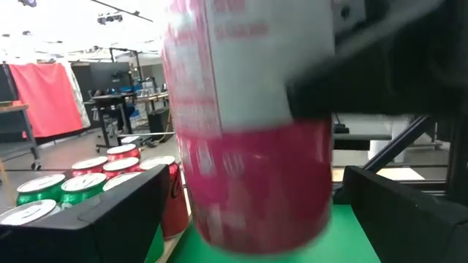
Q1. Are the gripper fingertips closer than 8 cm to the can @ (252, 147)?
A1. Yes

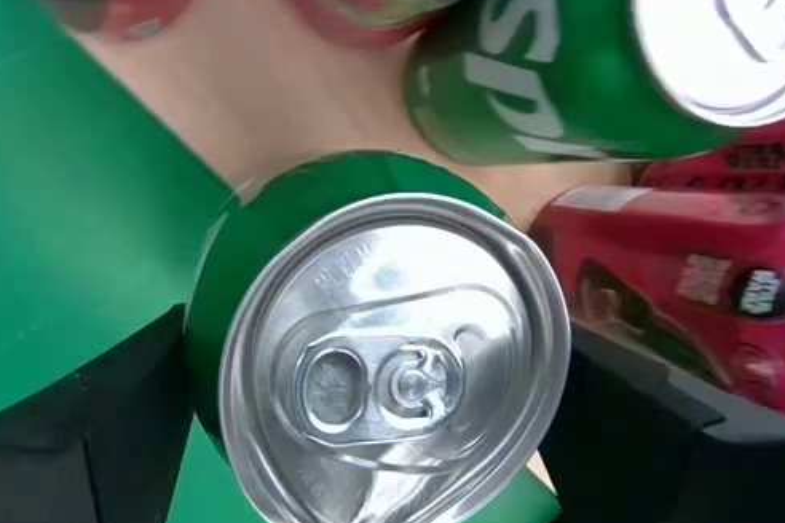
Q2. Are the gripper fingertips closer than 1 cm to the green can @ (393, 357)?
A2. No

